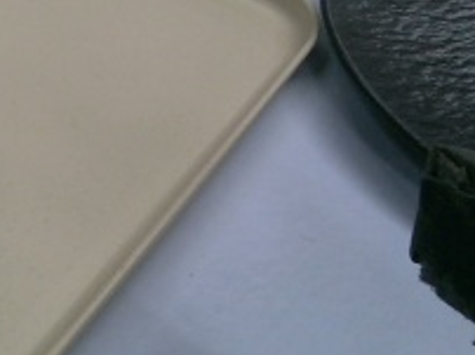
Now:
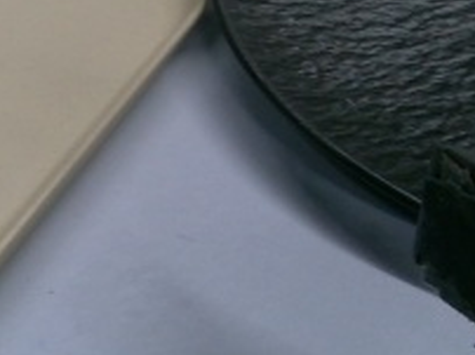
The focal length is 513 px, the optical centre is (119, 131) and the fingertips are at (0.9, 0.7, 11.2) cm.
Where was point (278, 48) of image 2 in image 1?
[389, 77]
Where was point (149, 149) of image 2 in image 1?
[270, 161]
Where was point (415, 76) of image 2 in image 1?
out of view
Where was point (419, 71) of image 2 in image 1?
out of view
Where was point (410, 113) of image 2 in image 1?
out of view
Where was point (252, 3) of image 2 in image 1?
[361, 38]
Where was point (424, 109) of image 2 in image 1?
out of view
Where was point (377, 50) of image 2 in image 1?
out of view
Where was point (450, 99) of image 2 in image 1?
out of view
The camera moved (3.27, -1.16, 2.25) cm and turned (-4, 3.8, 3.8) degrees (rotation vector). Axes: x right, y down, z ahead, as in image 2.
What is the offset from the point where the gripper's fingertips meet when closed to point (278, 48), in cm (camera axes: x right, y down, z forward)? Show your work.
Match in image 1: (389, 77)
Lens distortion: small
Corrected for the turn = (389, 77) rotated by (4, -3.8, -3.8) degrees = (344, 26)
Shift in x = 344 - 278 = 66 px
Pixels from centre = 344 - 119 = 225 px
Depth = (focal length * move right - pixels from centre * move ahead) / shift = (513 * 3.27 - 225 * 2.25) / 66 = (1677.51 - 506.25) / 66 = 1171.26 / 66 = 17.7 cm
Right of the camera = (x - centre x) * depth / focal length = (278 - 119) * 17.7 / 513 = 5.5 cm
Down from the camera = (y - centre y) * depth / focal length = (48 - 131) * 17.7 / 513 = -2.9 cm
From the fingertips = (right, down, depth) - fingertips = (5.5, -2.9, 17.7) - (0.9, 0.7, 11.2) = (4.6, -3.6, 6.5) cm
Would closing now pinch that exact spot? no
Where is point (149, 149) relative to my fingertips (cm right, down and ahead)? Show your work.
Match in image 1: (270, 161)
Lens distortion: small
Corrected for the turn = (270, 161) rotated by (4, -3.8, -3.8) degrees = (234, 116)
Shift in x = 234 - 149 = 85 px
Pixels from centre = 234 - 119 = 115 px
Depth = (focal length * move right - pixels from centre * move ahead) / shift = (513 * 3.27 - 115 * 2.25) / 85 = (1677.51 - 258.75) / 85 = 1418.76 / 85 = 16.7 cm
Right of the camera = (x - centre x) * depth / focal length = (149 - 119) * 16.7 / 513 = 1.0 cm
Down from the camera = (y - centre y) * depth / focal length = (149 - 131) * 16.7 / 513 = 0.6 cm
From the fingertips = (right, down, depth) - fingertips = (1.0, 0.6, 16.7) - (0.9, 0.7, 11.2) = (0.1, -0.1, 5.5) cm
Would closing now pinch that exact spot? no
